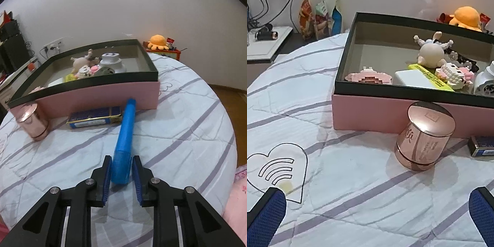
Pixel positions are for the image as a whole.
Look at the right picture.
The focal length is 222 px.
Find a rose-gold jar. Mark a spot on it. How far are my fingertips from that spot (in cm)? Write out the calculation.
Where the fingertips would meet: pixel (375, 182), depth ≈ 13.1 cm
Rose-gold jar: pixel (422, 140), depth ≈ 18.4 cm
Ahead = object depth − fingertip depth = 18.4 − 13.1 = 5.3 cm
Right of the fingertips ≈ 4.0 cm
Down from the fingertips ≈ -2.2 cm
Distance = √(ahead² + right² + down²) = √(5.3² + 4.0² + (-2.2)²) = 7.0 cm
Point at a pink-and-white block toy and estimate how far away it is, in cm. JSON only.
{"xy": [454, 73], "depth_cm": 29.1}
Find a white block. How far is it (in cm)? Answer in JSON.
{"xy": [411, 77], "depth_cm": 27.7}
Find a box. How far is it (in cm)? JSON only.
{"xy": [366, 115], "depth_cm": 22.3}
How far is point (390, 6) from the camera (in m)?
1.111
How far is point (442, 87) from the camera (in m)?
0.280
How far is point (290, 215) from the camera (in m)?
0.160
